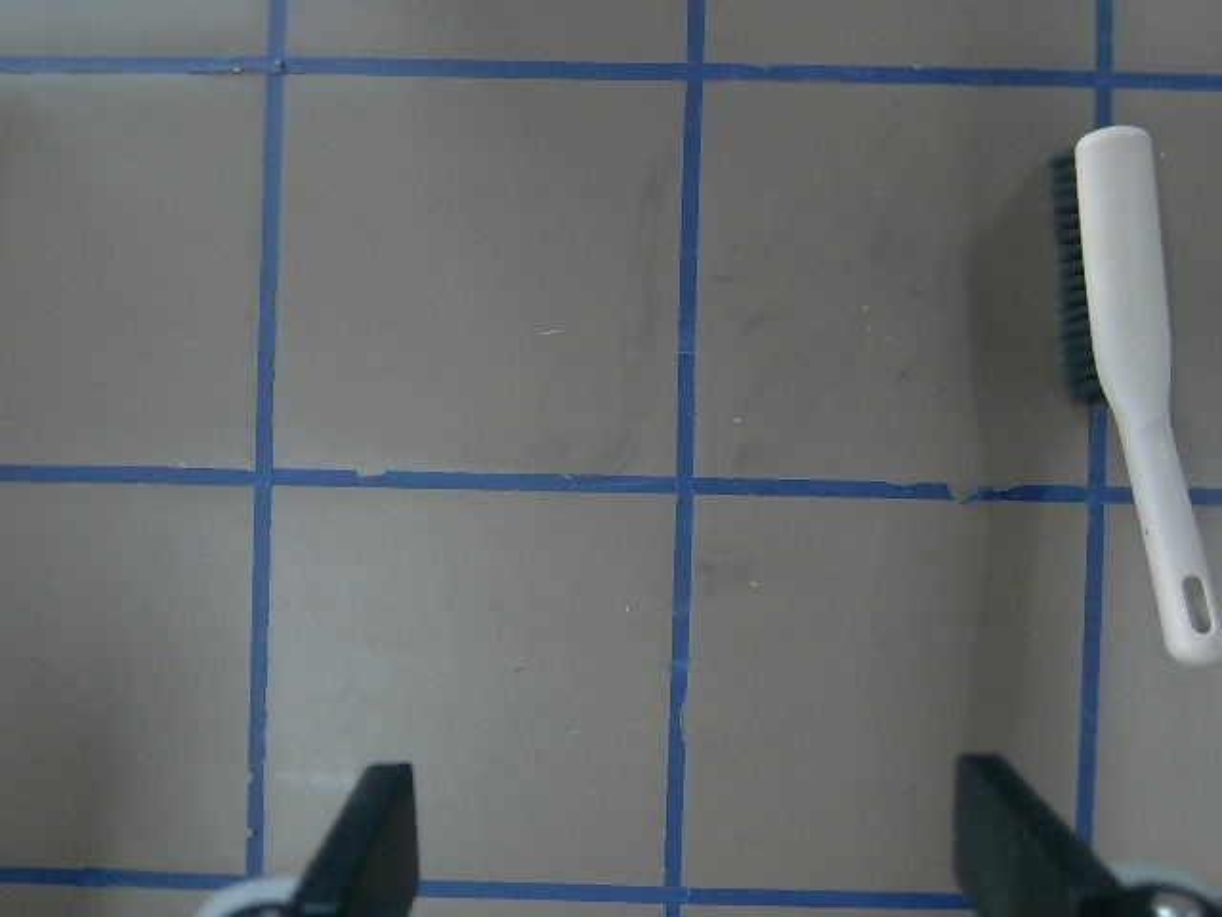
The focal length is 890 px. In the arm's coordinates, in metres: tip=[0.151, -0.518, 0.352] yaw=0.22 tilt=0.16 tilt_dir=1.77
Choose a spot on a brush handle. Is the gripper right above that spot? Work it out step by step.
Brush handle: pixel (1186, 597)
Spot straight below the gripper: (641, 594)
Error right in the picture ≈ 0.261 m
Error up in the picture ≈ 0.000 m
Picture right, in the arm's axes = (cos(yaw), sin(yaw)) = (cos(0.22), sin(0.22)) = (0.976, 0.218)
Picture up, in the arm's axes = (-sin(yaw), cos(yaw)) = (-0.218, 0.976)
Move = error right * picture right + error up * picture up = 0.261 * (0.976, 0.218) + 0.000 * (-0.218, 0.976) = (0.255, 0.057) m
Target = tip + move = (0.151, -0.518) + (0.255, 0.057) = (0.406, -0.461) m
Distance to move = sqrt(0.255^2 + 0.057^2) = 0.261 m
Lined up (within 0.02 m)? 0.261 >= 0.02, so no
